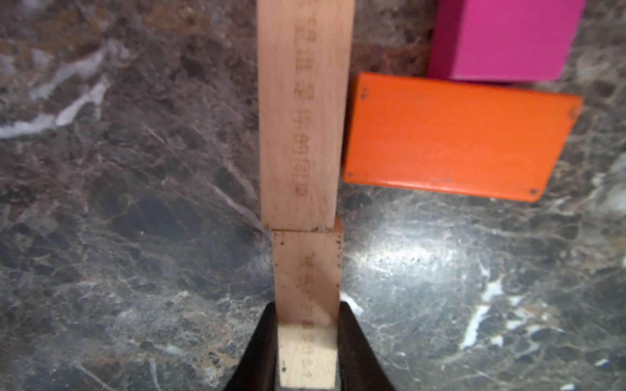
the orange block at pixel [440, 136] actual length (centimeters): 6.1
the orange block at pixel [440, 136] z-depth (centimeters): 6.2
the orange block at pixel [440, 136] / the magenta wooden brick at pixel [496, 39] distance (centimeters): 2.4
